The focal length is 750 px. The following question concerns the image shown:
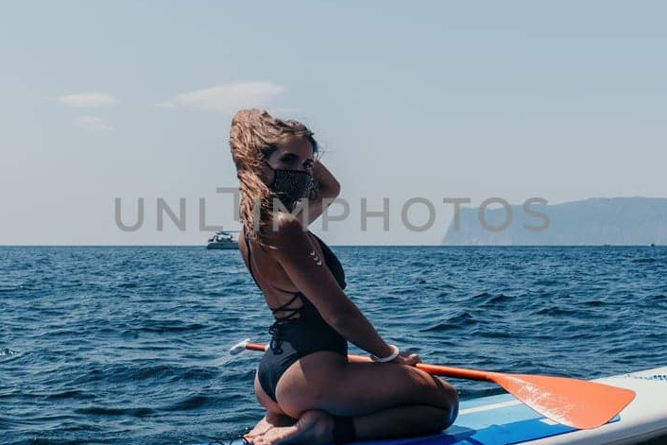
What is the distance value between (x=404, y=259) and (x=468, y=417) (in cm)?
5825

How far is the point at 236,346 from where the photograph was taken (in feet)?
17.3

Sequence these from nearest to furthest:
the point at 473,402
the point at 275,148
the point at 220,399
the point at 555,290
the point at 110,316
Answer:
the point at 275,148
the point at 473,402
the point at 220,399
the point at 110,316
the point at 555,290

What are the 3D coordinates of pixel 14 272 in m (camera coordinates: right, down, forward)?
(-14.71, 2.33, 34.29)

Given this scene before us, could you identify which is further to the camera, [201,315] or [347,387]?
[201,315]

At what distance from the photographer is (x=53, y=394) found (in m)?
7.05

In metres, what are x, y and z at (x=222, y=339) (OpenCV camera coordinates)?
(-1.59, 1.68, 10.69)

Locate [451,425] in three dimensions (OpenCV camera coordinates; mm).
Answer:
(752, 1305, 4804)

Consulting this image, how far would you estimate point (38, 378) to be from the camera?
7.84 metres

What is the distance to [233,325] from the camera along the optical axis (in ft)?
40.8

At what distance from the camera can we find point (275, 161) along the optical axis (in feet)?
12.3

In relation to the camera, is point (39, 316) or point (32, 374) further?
point (39, 316)

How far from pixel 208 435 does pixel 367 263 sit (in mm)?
45773

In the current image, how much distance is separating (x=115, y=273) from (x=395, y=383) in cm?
3168

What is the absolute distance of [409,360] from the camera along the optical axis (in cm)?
441

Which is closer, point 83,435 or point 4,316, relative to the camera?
point 83,435

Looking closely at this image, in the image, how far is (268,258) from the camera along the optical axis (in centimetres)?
389

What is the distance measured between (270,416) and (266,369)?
0.43 m

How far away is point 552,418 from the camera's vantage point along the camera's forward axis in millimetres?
4862

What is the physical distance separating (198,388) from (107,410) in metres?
1.06

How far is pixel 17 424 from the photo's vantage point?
19.5ft

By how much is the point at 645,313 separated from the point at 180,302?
10.0 meters

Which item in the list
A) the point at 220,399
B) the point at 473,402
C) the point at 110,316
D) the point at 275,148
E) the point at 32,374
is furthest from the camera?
the point at 110,316
